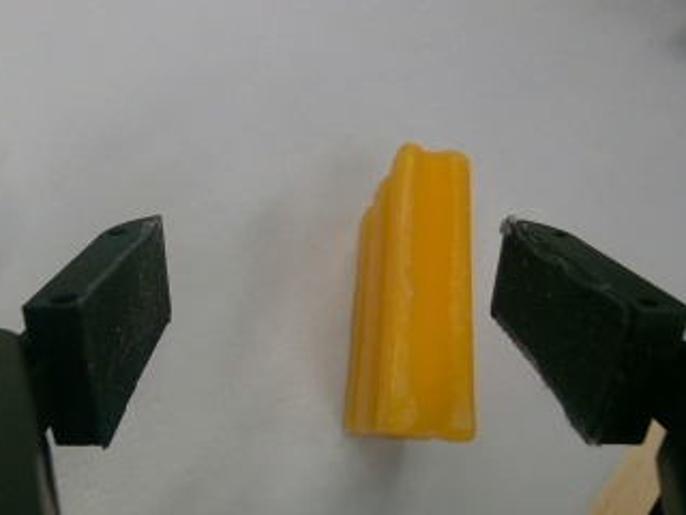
As far as I can tell, the block at 412,295 is 15.9cm from the camera.
In this image, the depth of the point at 341,473 is roughly 19.8cm.
Along the camera's viewing axis, the point at 217,39 is 27.2cm out.
Looking through the camera, the point at 571,86 is about 30.7cm away.
Seen from the camera, the point at 251,129 lies at a depth of 25.4cm.
Seen from the camera, the point at 534,129 lies at a depth of 29.0cm.
The picture puts the point at 476,213 at a depth of 26.1cm.
The scene depth at the point at 374,258 is 19.4cm.
